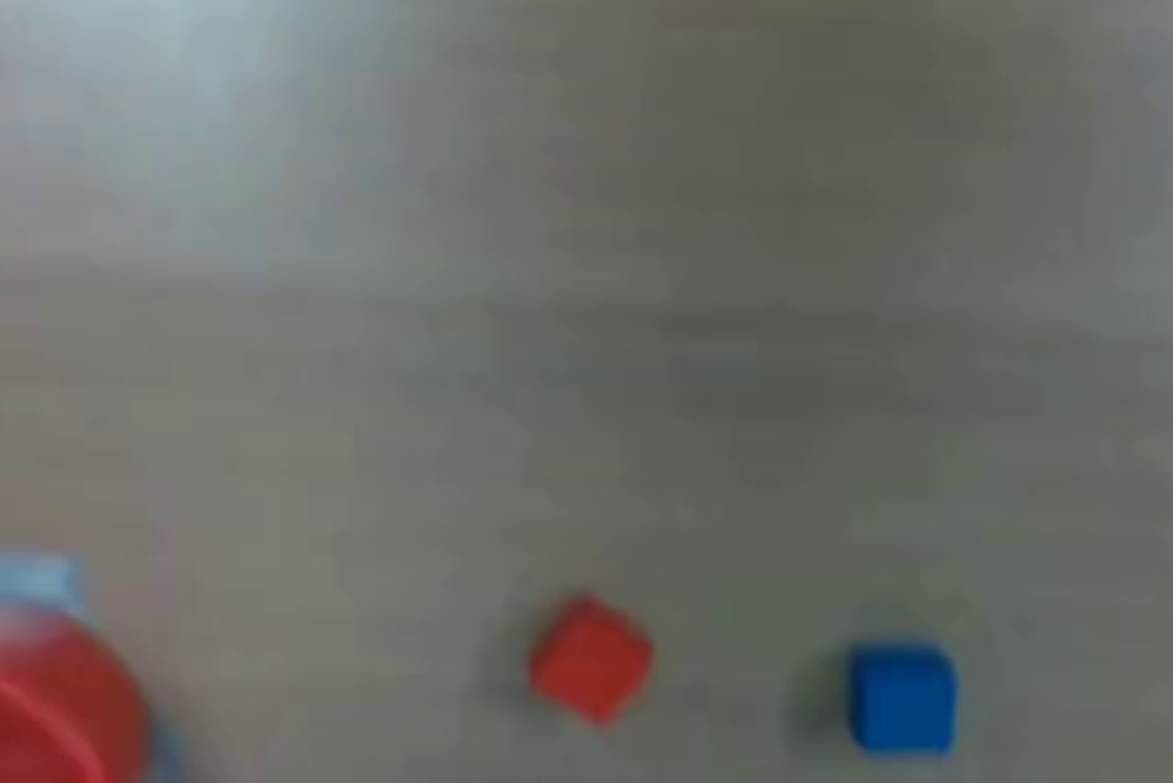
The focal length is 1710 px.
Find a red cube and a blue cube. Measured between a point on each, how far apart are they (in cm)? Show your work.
Red cube: pixel (587, 666), depth ≈ 47.3 cm
Blue cube: pixel (899, 683), depth ≈ 48.1 cm
Difference across the image ≈ 8.7 cm
Depth difference = 48.1 − 47.3 = 0.8 cm
Total distance = √(difference across the image² + depth difference²) = √(8.7² + 0.8²) = 8.7 cm
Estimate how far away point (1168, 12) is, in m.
0.46
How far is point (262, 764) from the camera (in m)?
0.50
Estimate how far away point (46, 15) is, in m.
0.44
